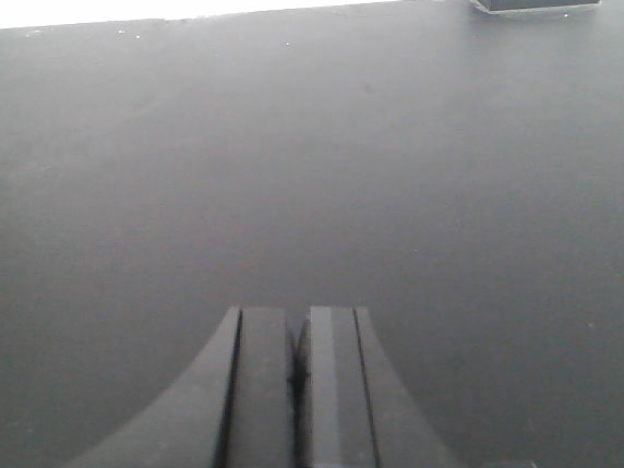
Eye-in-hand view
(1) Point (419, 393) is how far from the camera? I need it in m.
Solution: 0.273m or so.
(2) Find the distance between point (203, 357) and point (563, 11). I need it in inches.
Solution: Roughly 32.9in.
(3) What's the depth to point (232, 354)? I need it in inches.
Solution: Approximately 4.0in.
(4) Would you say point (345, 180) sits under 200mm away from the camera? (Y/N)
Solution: N
